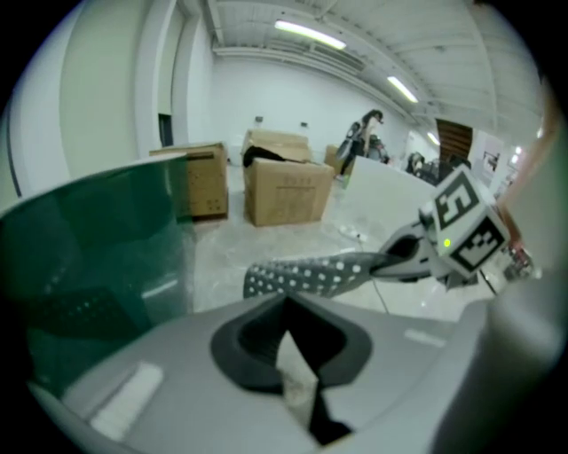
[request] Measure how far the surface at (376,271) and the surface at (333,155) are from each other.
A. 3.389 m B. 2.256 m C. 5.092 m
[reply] A
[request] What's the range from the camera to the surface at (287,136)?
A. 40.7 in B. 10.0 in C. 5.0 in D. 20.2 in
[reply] A
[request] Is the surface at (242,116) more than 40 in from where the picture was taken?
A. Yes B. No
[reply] A
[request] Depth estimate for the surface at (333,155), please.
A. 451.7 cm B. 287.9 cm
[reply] B
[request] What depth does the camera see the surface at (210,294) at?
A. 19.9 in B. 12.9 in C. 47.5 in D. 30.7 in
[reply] A
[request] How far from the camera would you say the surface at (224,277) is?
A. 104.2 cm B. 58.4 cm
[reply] B
